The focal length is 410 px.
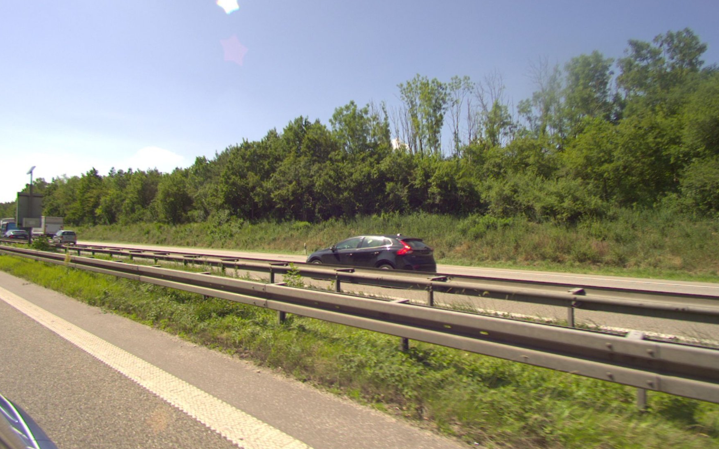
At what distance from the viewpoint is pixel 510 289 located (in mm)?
5940

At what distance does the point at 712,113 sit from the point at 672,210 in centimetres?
534

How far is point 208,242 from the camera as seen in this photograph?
162 ft

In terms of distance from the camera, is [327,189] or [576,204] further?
[327,189]

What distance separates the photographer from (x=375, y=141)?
172 feet

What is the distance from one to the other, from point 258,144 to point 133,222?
36801mm

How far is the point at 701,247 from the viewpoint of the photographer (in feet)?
66.6

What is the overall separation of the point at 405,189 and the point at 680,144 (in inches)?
780

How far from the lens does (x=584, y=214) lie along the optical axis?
1015 inches

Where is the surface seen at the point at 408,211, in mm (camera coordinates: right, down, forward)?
(4241, -1087, 35752)

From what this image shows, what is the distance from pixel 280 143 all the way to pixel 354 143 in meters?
12.1

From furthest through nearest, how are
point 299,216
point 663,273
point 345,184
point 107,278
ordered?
point 299,216 → point 345,184 → point 663,273 → point 107,278

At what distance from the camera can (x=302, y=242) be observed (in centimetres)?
3927

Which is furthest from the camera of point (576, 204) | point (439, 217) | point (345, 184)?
point (345, 184)

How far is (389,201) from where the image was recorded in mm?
39383

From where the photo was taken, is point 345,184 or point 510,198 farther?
point 345,184

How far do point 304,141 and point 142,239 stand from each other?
30.3 metres

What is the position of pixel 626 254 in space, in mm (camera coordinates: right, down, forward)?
(14012, 1513, 22013)

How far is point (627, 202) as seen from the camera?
26.1 metres

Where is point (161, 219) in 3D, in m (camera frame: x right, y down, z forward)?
(-32.98, -0.75, 67.19)

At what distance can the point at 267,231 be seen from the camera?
151 feet

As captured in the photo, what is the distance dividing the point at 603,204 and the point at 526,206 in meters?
4.49

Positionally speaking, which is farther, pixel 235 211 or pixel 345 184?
pixel 235 211
